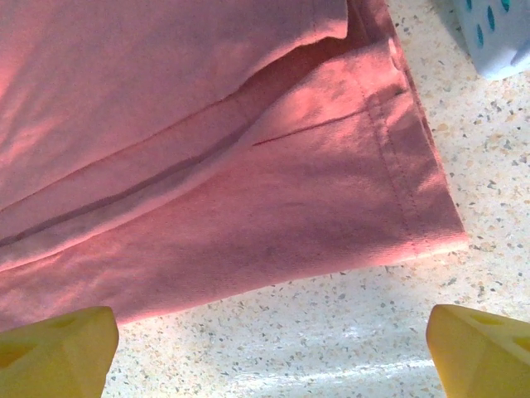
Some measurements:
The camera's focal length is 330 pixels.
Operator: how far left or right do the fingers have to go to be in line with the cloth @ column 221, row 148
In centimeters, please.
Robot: 2.8 centimeters to the left.
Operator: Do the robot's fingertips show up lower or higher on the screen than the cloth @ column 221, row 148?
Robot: Lower.
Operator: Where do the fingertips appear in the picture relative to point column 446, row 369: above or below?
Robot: Above.
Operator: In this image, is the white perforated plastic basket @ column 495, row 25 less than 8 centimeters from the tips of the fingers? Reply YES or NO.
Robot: NO.
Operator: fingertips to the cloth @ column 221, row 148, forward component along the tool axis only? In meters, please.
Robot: ~0.115 meters.
